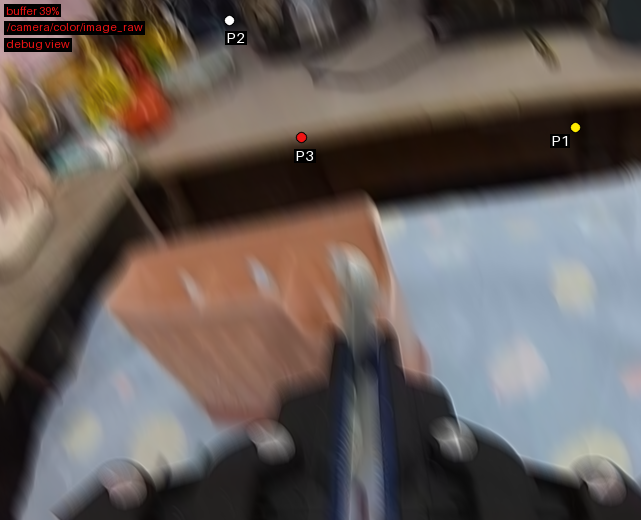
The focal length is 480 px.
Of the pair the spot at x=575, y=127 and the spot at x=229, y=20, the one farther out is the spot at x=229, y=20.
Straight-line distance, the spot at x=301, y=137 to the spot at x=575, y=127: 434mm.
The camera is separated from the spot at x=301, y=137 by 640mm.
